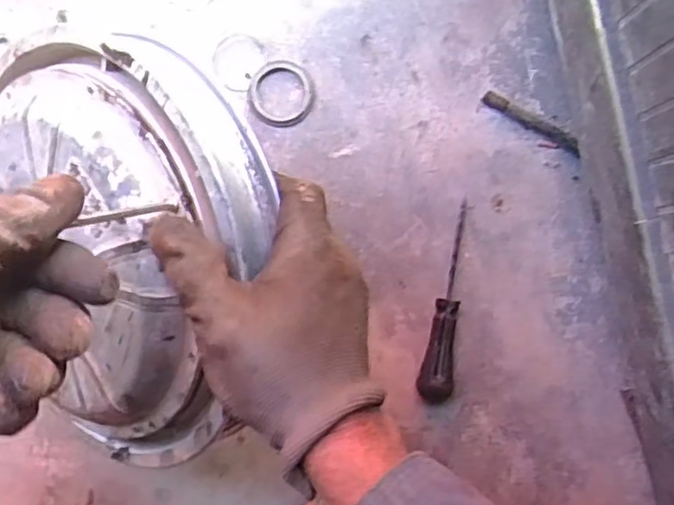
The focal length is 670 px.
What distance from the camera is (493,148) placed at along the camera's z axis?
1.681 ft

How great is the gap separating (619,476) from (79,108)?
467 millimetres

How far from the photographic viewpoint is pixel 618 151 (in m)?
0.411

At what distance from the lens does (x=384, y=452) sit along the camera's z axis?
31.5cm

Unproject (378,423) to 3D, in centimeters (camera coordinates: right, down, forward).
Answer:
(2.1, 8.5, 33.2)

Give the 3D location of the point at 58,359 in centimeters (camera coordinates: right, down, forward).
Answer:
(-10.5, 4.1, 25.9)

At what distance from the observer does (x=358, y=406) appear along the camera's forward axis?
316 millimetres

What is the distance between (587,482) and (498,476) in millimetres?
70

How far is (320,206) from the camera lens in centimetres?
34.4

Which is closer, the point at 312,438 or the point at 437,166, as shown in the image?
the point at 312,438

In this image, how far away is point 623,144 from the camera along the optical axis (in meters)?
0.403

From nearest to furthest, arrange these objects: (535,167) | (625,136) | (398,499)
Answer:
1. (398,499)
2. (625,136)
3. (535,167)

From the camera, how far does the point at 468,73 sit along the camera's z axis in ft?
1.678

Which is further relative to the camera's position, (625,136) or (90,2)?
(90,2)

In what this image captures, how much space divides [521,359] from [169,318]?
29.1 centimetres

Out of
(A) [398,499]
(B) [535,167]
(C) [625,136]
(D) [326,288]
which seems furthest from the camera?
(B) [535,167]

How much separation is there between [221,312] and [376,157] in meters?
0.244

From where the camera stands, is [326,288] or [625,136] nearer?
[326,288]

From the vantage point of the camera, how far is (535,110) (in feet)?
1.668

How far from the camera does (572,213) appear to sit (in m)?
0.513

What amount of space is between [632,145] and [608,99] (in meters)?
0.032

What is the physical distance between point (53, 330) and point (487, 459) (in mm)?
373

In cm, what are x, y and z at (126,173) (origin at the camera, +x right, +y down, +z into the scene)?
(-10.5, -4.0, 33.9)
